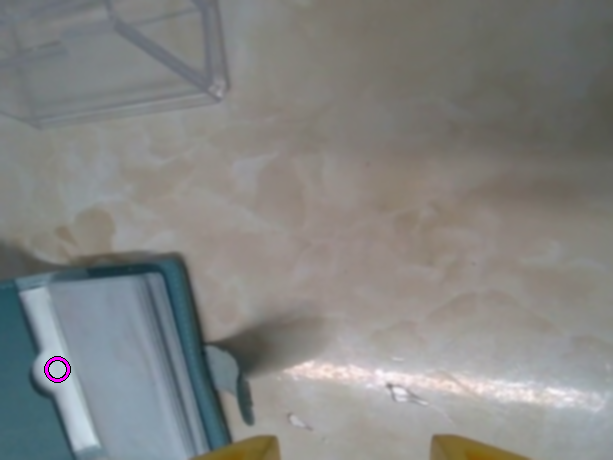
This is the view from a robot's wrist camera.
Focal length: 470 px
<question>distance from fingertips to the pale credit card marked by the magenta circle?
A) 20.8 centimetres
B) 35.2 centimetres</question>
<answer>A</answer>
